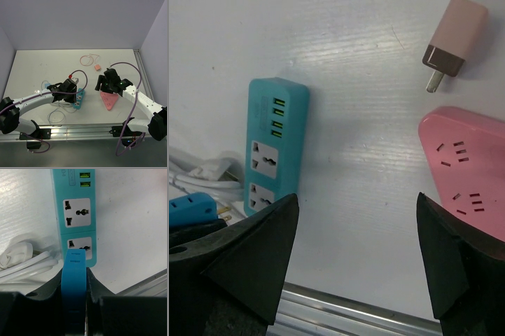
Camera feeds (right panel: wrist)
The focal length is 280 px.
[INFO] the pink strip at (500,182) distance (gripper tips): 4 in
